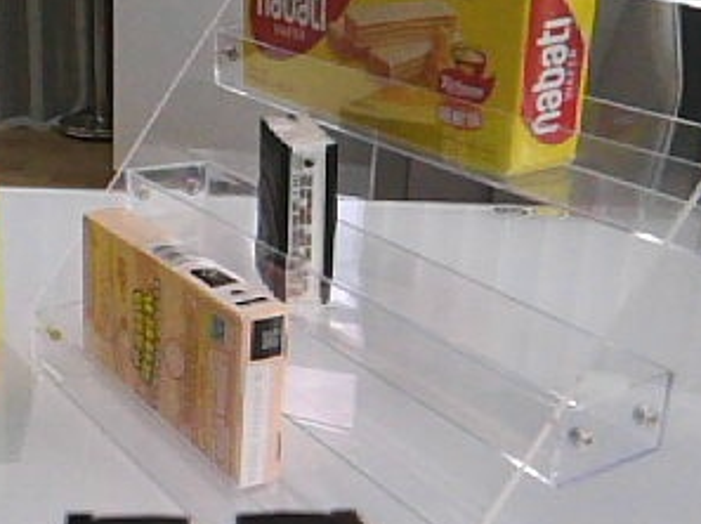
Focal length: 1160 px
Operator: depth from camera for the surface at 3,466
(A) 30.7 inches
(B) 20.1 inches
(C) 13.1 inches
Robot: B
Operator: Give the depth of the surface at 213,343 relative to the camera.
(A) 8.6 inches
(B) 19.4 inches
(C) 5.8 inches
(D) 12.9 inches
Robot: B
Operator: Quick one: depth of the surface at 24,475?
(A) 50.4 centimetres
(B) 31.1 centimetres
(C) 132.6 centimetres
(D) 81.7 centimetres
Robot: A
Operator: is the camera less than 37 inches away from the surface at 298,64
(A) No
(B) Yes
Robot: B
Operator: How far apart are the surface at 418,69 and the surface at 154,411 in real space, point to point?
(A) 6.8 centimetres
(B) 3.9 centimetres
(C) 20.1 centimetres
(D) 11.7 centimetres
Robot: C
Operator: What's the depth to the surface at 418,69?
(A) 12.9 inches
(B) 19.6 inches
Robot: B
